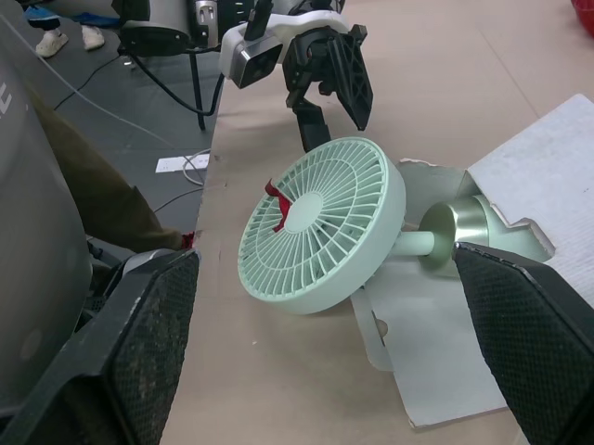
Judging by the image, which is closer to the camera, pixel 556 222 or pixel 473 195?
pixel 556 222

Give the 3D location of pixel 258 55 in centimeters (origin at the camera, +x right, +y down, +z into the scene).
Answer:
(-3.2, -13.8, 29.7)

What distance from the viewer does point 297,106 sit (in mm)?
359

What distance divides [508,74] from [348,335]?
1.330 feet

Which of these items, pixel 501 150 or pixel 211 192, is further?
pixel 211 192

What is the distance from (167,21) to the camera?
0.973 ft

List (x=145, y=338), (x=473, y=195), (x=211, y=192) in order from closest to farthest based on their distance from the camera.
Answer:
(x=145, y=338) → (x=473, y=195) → (x=211, y=192)

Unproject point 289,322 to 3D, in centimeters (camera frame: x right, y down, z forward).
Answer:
(-0.6, 7.8, 28.7)

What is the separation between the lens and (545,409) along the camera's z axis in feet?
0.213

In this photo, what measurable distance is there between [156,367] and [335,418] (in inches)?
8.28

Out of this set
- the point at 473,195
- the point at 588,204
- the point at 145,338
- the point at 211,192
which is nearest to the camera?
the point at 145,338

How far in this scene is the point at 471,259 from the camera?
3.61 inches

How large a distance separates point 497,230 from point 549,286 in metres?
0.211

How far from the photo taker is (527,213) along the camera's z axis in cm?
23.7

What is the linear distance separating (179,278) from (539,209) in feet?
0.800

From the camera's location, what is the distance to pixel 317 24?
307mm

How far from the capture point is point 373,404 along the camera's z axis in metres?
0.247

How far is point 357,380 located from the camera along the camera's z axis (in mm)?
257

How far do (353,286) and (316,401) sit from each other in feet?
0.287

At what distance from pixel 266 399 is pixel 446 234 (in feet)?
0.584

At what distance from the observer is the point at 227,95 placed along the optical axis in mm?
489

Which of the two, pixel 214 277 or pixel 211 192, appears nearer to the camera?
pixel 214 277

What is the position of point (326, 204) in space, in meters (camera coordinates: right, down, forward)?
(0.021, -0.014, 0.263)
